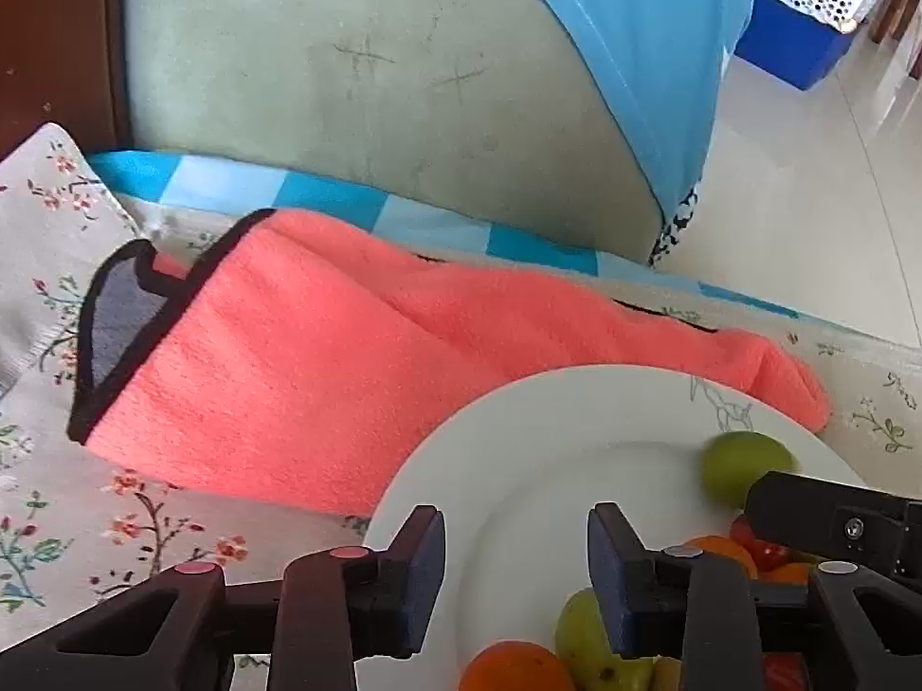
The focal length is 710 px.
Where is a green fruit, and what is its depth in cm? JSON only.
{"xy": [732, 460], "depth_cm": 24.2}
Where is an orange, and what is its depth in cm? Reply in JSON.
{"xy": [511, 678], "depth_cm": 16.7}
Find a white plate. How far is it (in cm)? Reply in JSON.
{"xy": [516, 468], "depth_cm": 23.4}
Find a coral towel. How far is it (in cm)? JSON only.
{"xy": [284, 374], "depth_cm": 22.5}
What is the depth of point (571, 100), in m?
0.313
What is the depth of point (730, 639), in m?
0.077
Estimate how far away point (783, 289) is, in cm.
95.6
